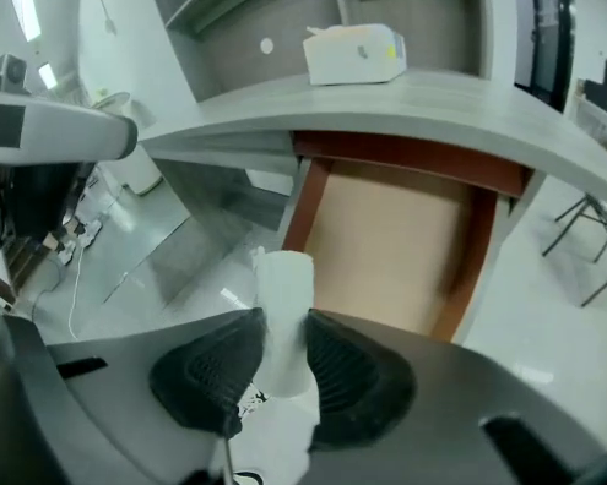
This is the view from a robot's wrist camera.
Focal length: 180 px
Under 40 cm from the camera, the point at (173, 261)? nope
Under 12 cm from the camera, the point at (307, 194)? nope
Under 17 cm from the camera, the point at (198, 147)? nope
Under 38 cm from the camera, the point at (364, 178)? yep
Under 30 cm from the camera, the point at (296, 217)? yep
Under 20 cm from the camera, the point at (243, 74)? nope
